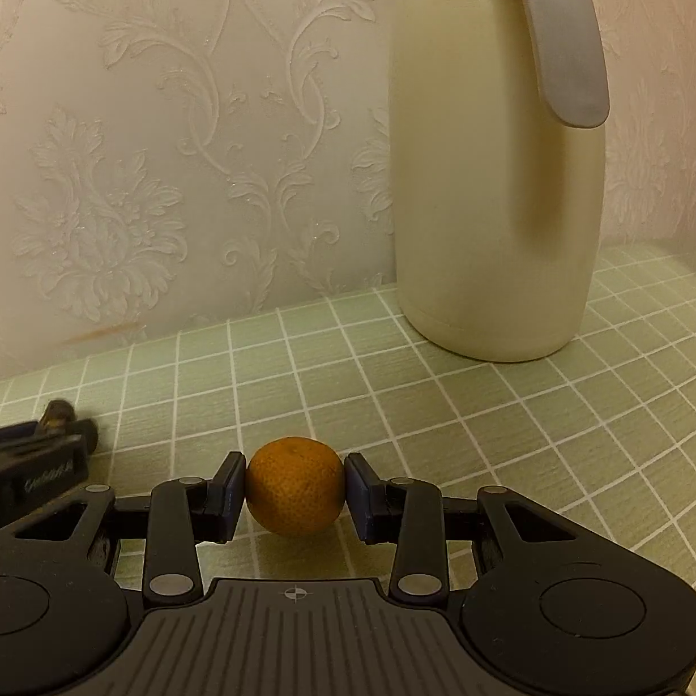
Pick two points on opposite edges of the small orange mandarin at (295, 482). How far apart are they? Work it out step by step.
Actual span ≈ 3.3 cm
Edge pixels: (295, 436), (295, 537)
Span in pixels = 537 - 436 = 101 px
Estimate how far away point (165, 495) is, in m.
0.09
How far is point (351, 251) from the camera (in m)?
0.32
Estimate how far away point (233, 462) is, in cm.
12.9
